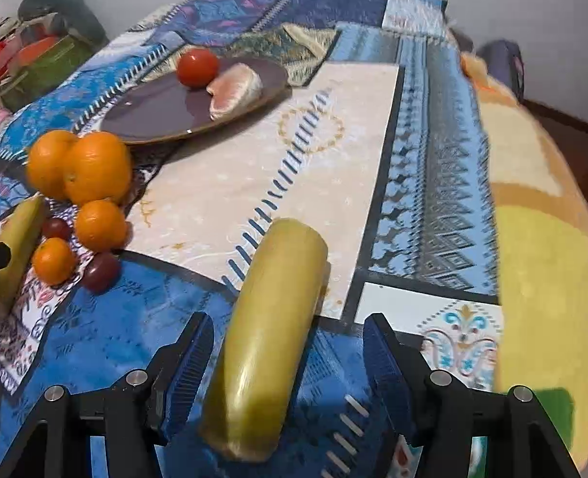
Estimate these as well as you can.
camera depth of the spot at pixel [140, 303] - 15 centimetres
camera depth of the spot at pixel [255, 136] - 22 centimetres
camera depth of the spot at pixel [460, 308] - 14 centimetres
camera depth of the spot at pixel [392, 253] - 16 centimetres
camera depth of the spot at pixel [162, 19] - 43 centimetres
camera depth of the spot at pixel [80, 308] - 15 centimetres
